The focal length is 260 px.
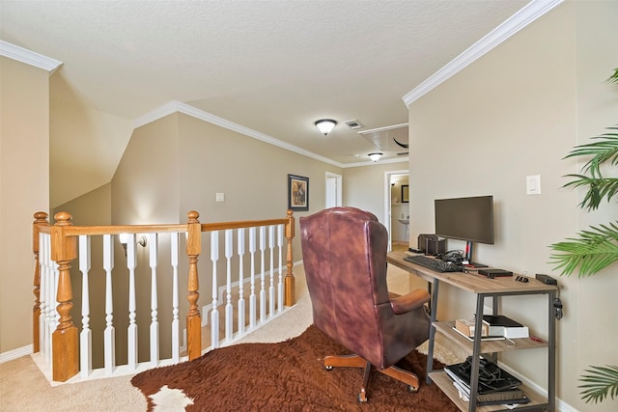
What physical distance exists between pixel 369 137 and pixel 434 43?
7.83 ft

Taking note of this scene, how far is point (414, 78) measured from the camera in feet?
8.25

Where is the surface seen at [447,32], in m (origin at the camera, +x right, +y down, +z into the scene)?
(0.98, -1.23, 1.87)

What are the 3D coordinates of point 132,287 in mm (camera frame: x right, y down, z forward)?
(-1169, 538, 1745)

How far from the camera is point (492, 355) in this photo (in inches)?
69.4

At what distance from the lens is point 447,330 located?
153 cm

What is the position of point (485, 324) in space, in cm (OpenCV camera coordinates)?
(95, 64, 142)

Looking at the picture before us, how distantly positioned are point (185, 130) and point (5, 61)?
1.48 metres

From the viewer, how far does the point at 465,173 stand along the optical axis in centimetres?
213

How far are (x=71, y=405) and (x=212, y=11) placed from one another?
7.97 ft

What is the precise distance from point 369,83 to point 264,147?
7.63 ft

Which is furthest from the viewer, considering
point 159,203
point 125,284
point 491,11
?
point 125,284

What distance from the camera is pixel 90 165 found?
364 centimetres

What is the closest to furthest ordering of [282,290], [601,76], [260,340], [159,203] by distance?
[601,76]
[260,340]
[282,290]
[159,203]

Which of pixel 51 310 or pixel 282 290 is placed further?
pixel 282 290

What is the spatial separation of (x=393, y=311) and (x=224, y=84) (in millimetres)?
2539

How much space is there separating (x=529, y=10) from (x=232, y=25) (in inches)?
73.7

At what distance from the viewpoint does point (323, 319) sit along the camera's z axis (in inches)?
65.9

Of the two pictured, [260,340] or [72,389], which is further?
[260,340]

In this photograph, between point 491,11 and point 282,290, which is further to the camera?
point 282,290

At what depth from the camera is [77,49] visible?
6.80 feet

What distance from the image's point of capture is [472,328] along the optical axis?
4.67ft

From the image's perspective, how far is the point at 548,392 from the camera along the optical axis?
1363mm
